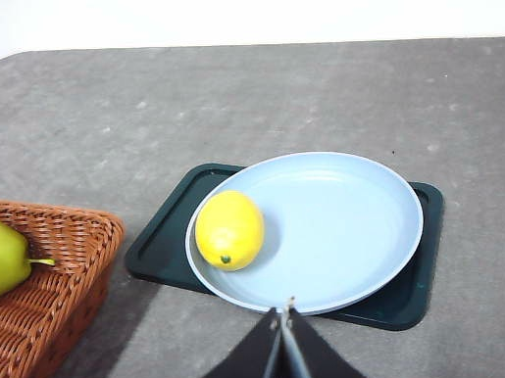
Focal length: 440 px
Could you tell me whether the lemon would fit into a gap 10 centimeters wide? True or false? True
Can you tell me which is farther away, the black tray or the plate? The plate
